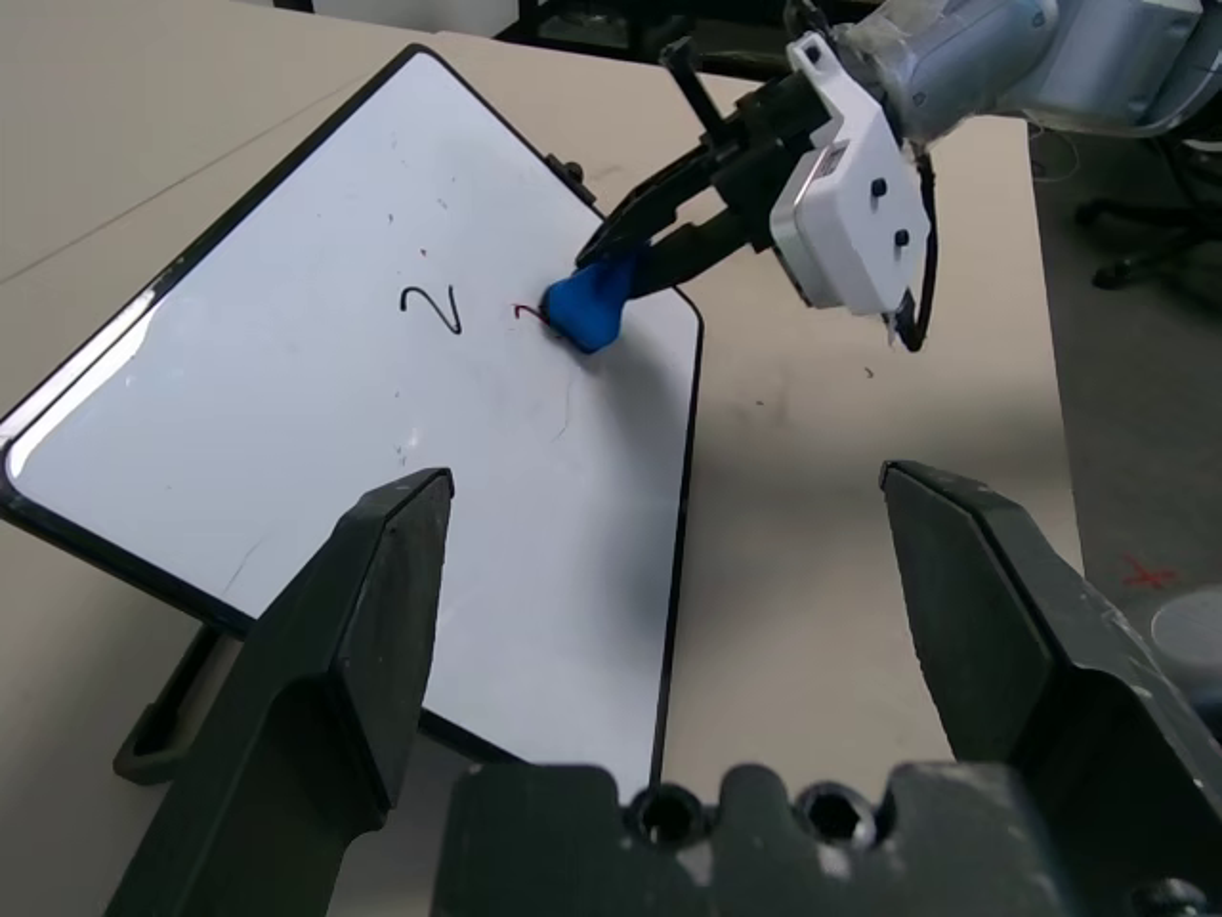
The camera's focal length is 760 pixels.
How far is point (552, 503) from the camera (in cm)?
26.5
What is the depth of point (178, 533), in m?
0.167
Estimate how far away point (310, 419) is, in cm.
20.6
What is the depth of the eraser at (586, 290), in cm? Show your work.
Actual size ≈ 3.0 cm
Edge pixels: (557, 281), (624, 303)
Apparent size = sqrt((624 - 557)^2 + (303 - 281)^2) = 71 px
Distance from the camera = focal length * actual size / apparent size = 760 * 3.0 / 71 = 32.1 cm
